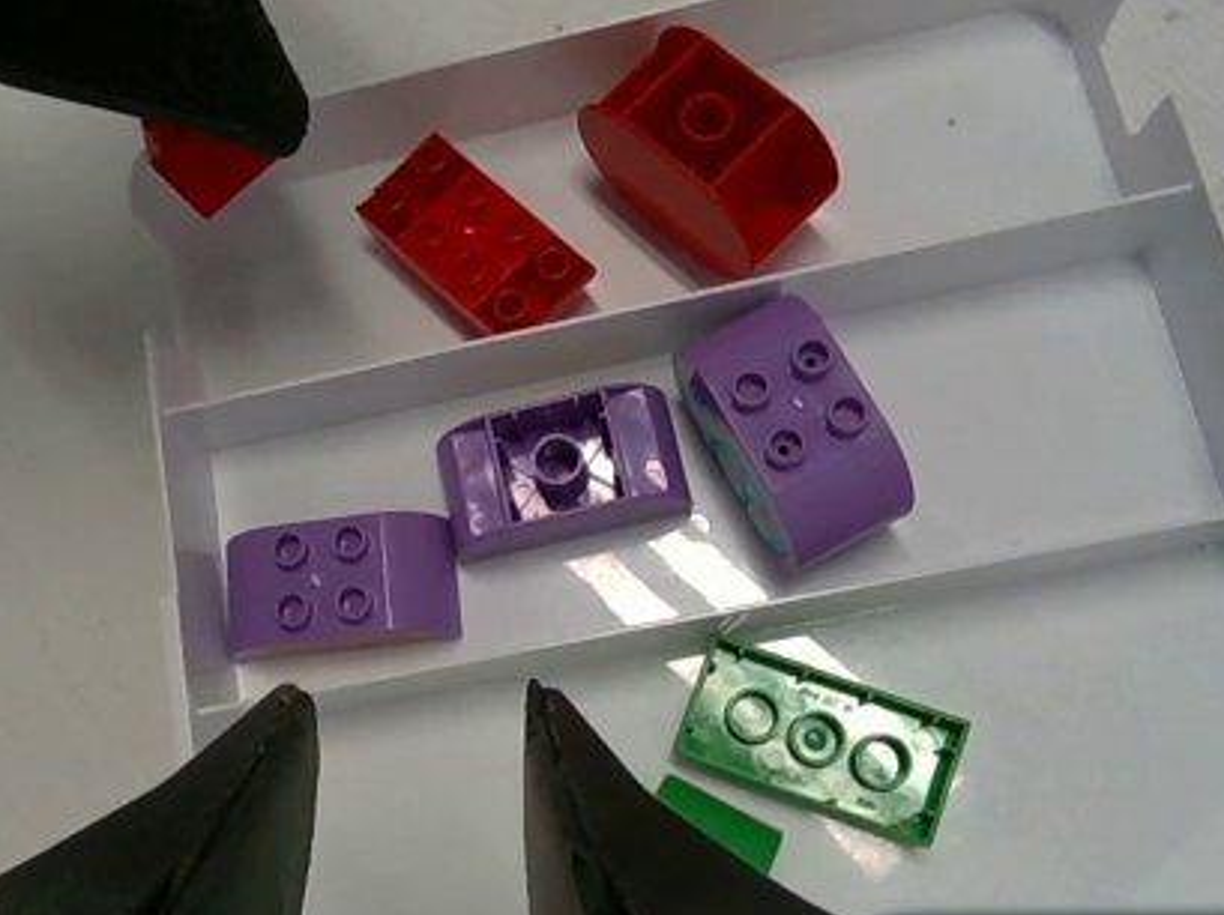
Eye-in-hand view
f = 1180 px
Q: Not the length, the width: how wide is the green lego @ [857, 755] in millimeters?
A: 33 mm wide.
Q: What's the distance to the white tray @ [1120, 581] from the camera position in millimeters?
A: Maybe 292 mm.
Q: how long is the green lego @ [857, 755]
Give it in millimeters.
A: Estimated 64 mm.
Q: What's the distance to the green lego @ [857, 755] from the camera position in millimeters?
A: That's 283 mm.
